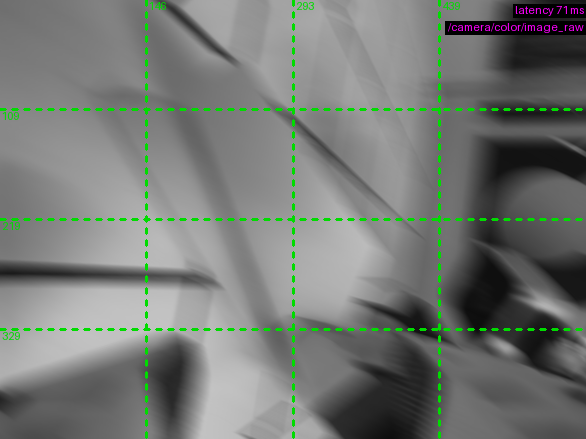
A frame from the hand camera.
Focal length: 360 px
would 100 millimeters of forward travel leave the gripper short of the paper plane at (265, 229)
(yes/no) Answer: no
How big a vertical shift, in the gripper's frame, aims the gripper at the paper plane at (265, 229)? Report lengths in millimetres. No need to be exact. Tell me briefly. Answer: Jog 5 millimeters up.
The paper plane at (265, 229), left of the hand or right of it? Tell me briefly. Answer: The paper plane at (265, 229)? left.
